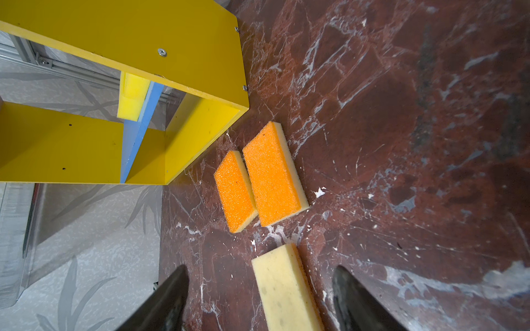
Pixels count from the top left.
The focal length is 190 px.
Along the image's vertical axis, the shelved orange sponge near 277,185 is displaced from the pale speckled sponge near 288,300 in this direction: up.
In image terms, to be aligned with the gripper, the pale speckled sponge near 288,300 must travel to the left.
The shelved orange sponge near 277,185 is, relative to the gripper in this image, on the right.
